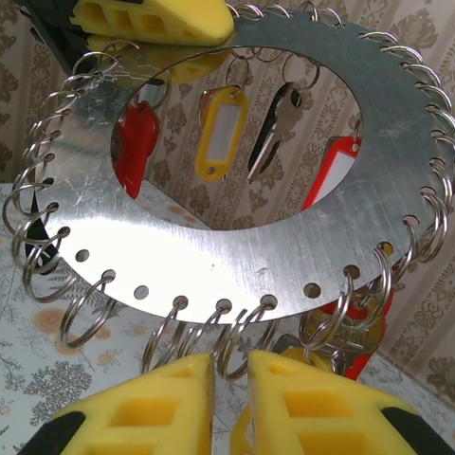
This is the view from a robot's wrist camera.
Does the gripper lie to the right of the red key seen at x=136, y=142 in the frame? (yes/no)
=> yes
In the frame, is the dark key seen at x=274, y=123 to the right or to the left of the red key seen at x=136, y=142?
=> right
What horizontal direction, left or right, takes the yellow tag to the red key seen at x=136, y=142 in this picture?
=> left
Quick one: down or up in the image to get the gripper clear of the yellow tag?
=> down
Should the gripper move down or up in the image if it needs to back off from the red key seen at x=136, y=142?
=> down
